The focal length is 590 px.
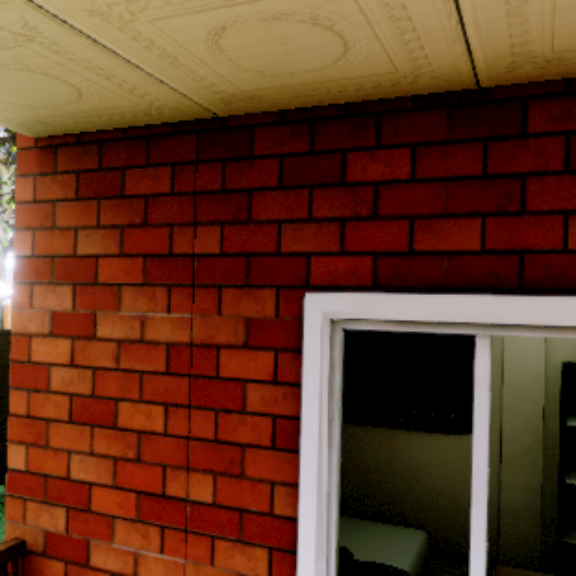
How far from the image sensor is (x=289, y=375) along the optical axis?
2244 mm

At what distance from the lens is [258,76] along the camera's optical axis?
77.8 inches

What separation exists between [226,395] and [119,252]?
792 mm

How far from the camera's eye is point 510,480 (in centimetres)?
458

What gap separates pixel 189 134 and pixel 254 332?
2.84 ft

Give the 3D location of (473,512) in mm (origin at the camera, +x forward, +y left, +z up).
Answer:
(1974, -626, -758)

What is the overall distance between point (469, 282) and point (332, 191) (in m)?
0.60

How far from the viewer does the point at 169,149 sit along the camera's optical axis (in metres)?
2.50

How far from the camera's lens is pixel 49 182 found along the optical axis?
2.75 metres

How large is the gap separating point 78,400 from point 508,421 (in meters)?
3.35

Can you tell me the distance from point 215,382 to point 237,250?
1.75 feet

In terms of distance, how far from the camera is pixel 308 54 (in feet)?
5.88

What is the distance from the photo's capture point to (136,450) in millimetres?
2507

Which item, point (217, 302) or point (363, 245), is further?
point (217, 302)

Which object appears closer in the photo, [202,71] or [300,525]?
[202,71]

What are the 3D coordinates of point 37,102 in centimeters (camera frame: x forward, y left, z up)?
(230, 96, 71)

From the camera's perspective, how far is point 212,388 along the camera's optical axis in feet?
7.79

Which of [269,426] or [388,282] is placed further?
[269,426]

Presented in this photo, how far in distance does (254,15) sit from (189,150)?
3.15ft

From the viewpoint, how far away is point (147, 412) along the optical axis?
2491mm

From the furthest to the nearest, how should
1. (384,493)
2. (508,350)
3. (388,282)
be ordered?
(384,493), (508,350), (388,282)

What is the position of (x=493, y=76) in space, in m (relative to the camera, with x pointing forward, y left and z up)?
(1.92, -0.66, 0.68)

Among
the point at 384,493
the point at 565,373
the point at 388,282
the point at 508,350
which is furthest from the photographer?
the point at 384,493
